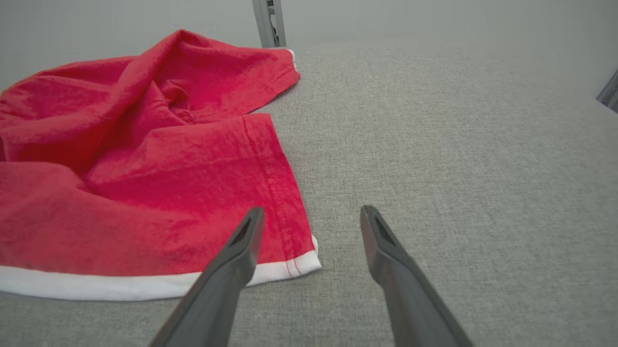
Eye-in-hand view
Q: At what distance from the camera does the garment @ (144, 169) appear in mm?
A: about 145 mm
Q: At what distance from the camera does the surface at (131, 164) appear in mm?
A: about 152 mm
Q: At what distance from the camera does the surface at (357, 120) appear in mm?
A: about 200 mm
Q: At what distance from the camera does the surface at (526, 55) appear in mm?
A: about 294 mm
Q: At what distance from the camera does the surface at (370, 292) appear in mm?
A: about 107 mm
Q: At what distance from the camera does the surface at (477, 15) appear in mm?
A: about 552 mm
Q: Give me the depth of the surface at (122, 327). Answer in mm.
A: about 109 mm
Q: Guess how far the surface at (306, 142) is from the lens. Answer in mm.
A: about 183 mm
